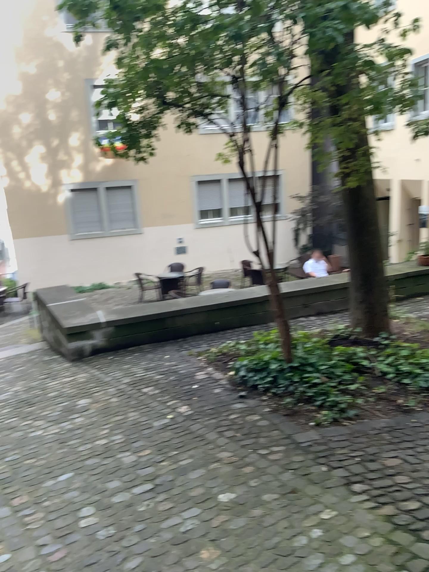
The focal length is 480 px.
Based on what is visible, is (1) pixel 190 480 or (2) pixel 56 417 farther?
(2) pixel 56 417

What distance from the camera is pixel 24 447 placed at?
3.31 metres

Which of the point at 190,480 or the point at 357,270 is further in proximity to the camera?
the point at 357,270

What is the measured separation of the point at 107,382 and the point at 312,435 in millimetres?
2171

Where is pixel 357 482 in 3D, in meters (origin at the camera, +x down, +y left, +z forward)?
(1.08, -0.76, 2.54)

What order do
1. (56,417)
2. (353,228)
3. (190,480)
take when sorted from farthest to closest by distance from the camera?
1. (353,228)
2. (56,417)
3. (190,480)

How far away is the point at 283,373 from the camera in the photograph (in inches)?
158

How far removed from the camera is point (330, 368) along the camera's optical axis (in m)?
4.04

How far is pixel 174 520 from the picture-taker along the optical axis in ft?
7.69

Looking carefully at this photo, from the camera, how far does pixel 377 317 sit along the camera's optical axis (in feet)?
15.7

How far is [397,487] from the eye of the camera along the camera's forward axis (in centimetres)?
248

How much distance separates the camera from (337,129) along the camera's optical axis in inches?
154

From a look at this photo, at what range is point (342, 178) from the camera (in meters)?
4.51

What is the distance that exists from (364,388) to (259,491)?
1.56m

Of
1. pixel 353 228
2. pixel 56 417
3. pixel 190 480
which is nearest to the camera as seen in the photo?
pixel 190 480

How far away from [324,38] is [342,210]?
225 centimetres

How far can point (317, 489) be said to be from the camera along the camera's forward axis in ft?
8.18

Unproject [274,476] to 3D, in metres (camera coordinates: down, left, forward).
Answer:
(1.09, -0.34, 2.66)

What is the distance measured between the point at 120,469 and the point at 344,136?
310 centimetres

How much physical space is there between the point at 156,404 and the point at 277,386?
3.25 ft

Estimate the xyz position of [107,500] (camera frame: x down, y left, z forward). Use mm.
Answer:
(1183, 570, 2557)

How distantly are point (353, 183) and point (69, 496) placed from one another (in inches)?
138
